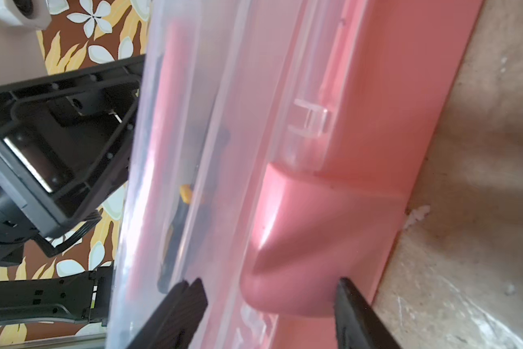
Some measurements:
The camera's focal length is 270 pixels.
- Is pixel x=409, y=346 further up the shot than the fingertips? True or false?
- False.
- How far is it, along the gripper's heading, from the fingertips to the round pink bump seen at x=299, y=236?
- Something like 1 cm.
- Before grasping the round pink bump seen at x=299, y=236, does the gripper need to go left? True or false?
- False.
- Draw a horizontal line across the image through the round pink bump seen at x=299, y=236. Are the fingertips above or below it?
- In the image, the fingertips are below the round pink bump seen at x=299, y=236.
